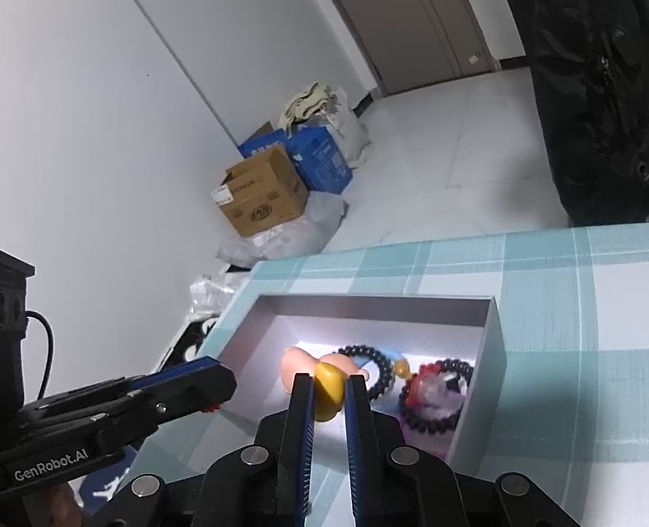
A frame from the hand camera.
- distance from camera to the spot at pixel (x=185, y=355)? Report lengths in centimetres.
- Around 106.7 cm.
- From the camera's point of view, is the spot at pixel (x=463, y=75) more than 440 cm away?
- No.
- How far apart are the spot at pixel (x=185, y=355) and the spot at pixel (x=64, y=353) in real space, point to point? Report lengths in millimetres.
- Around 404 mm.
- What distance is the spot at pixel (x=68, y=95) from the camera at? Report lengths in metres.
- Around 0.821 m.
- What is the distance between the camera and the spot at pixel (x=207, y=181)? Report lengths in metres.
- Around 1.272 m.
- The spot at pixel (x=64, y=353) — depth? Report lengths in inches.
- Around 31.9 in.
